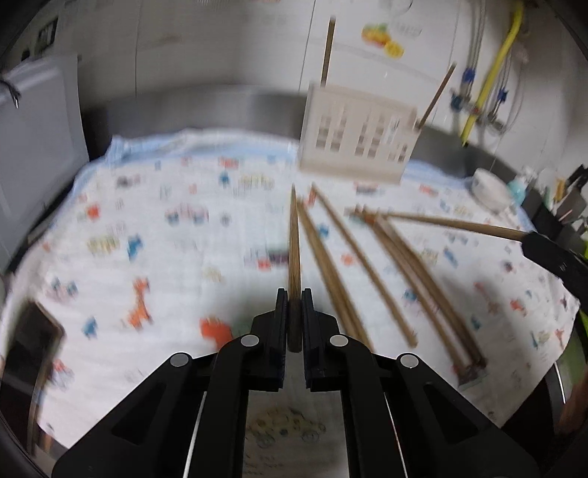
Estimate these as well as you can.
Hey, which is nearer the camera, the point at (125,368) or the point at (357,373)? The point at (357,373).
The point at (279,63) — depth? 32.9 centimetres.
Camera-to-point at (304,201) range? 29.3 centimetres.
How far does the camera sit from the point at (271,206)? 27.5 centimetres.
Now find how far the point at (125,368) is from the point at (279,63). 47.9 centimetres.
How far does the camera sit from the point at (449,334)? 17.1 centimetres.
